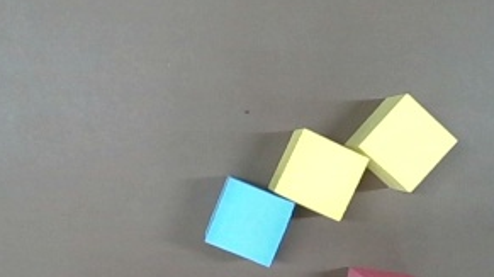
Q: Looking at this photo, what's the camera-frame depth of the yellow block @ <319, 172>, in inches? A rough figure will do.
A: I'd say 22 in.
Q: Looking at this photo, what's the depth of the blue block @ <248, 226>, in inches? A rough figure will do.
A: I'd say 22 in.
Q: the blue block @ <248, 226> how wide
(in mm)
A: Best guess: 61 mm.
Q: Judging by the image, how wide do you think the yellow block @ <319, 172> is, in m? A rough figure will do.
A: Probably around 0.07 m.
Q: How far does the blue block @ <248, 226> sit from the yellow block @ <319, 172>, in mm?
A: About 77 mm.
